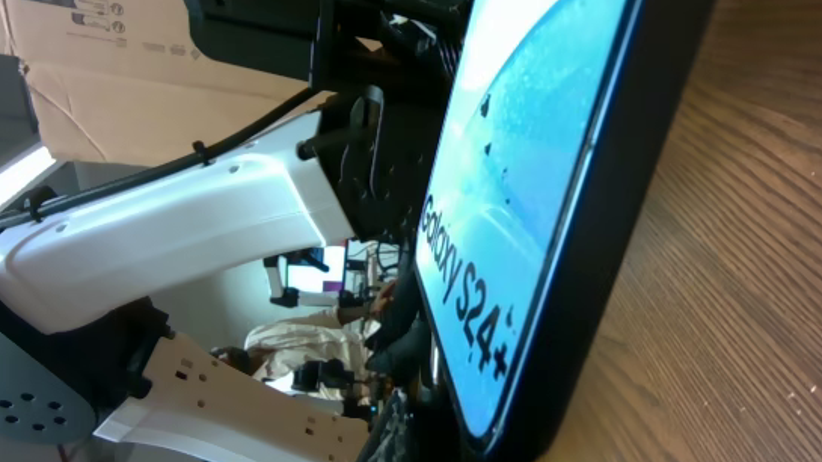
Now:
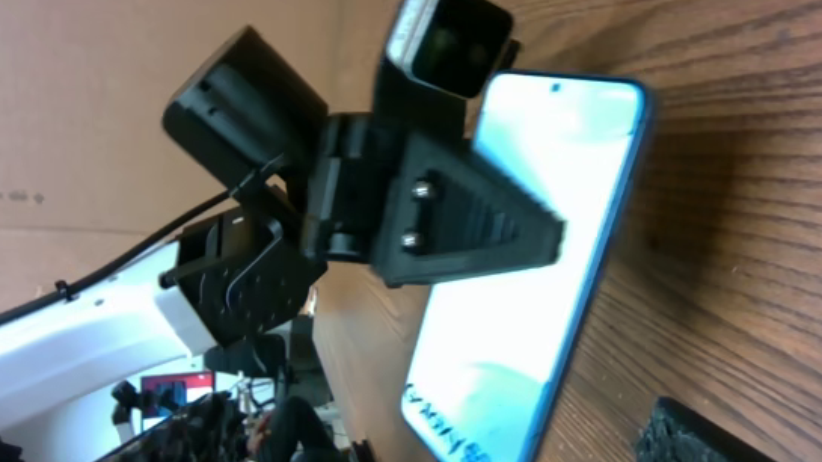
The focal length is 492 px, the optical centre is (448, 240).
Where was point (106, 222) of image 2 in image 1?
[257, 86]
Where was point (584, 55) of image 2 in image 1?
out of view
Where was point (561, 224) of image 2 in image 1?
out of view
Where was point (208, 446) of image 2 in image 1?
on the gripper
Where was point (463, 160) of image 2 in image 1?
moved
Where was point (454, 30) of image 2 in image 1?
out of view
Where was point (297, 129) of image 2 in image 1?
moved
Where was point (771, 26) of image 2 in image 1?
out of view
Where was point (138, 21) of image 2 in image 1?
out of view
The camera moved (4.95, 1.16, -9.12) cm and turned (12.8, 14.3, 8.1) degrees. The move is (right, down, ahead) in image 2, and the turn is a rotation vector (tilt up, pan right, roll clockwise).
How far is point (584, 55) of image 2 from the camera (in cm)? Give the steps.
Same point in image 1: out of view, so can't triangulate
Depth by eye ~ 27.7 cm
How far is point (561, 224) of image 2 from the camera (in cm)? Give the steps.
Same point in image 1: out of view, so can't triangulate
Depth by eye ~ 15.8 cm
